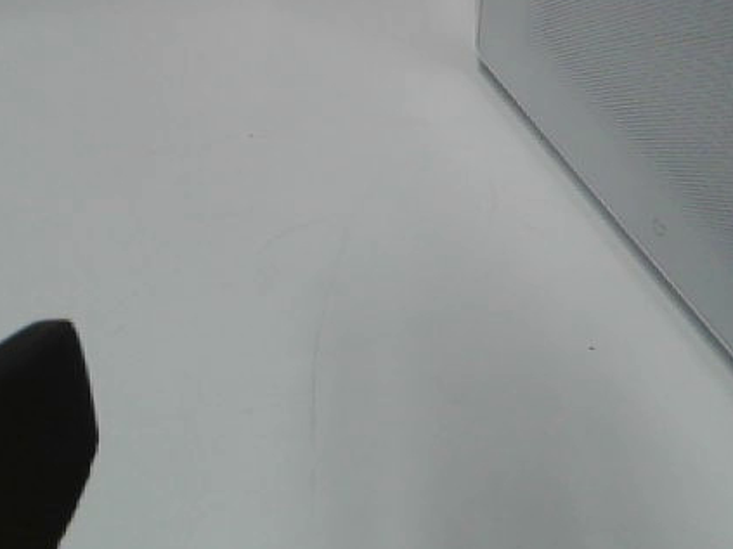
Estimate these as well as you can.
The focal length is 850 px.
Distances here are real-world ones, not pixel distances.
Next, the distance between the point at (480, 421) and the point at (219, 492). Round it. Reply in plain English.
approx 12 cm

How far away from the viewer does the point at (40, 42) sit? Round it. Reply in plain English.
Looks like 57 cm.

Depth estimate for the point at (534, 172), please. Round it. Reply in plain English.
49 cm from the camera.

